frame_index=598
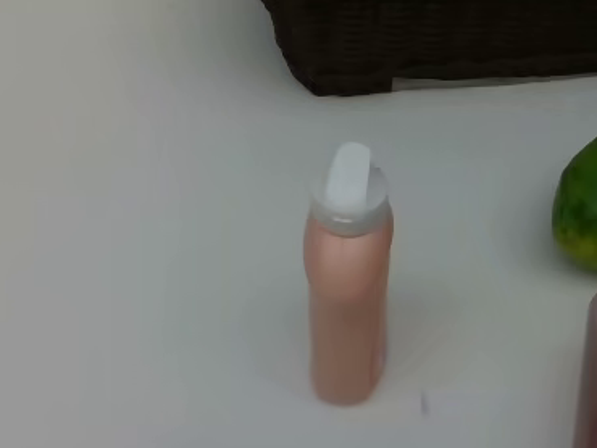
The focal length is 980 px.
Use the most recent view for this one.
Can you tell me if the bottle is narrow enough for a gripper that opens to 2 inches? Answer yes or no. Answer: yes
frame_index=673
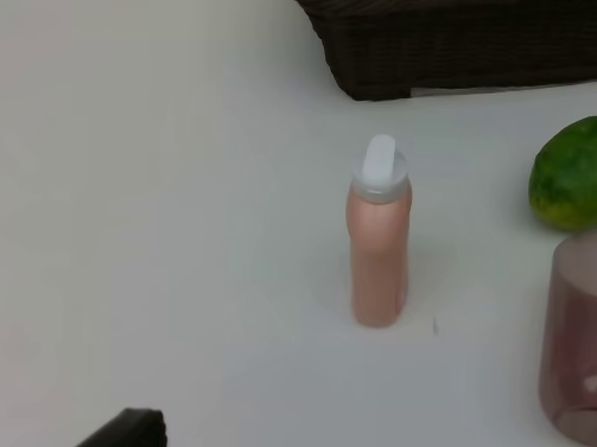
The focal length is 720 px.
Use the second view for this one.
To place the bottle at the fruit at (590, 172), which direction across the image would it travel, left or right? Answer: right
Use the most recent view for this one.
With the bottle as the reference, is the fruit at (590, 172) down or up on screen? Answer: up
